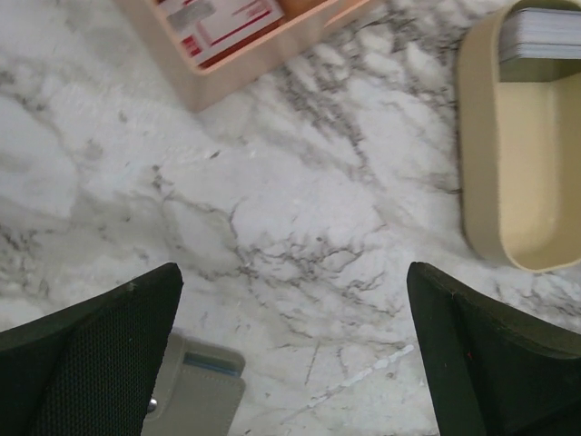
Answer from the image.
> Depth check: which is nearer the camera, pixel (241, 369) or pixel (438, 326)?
pixel (438, 326)
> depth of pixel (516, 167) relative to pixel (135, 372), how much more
~19.2 cm
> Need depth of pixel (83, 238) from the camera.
~23.2 cm
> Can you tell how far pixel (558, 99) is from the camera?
~30.2 cm
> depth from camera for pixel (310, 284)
~27.0 cm
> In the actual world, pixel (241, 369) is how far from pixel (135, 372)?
~15.7 cm
